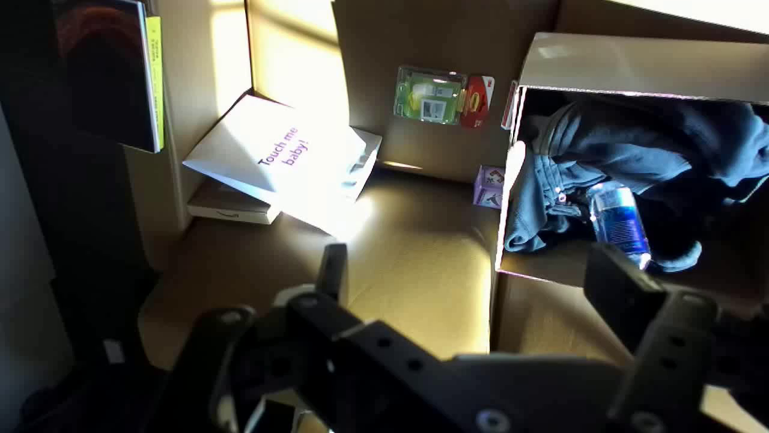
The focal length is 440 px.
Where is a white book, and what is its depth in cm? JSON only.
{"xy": [258, 141], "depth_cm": 83.8}
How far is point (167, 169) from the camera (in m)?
0.77
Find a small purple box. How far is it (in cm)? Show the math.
Pixel: (489, 186)
Opposite edges: (486, 207), (490, 166)
Span in pixels = √((490 - 486)² + (207 - 166)²) = 41 px
Real span ≈ 8.2 cm
Distance = focal length × real span / span in pixels = 440 × 8.2 / 41 = 88.0 cm
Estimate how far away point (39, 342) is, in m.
2.04
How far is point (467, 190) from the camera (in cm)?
93.4
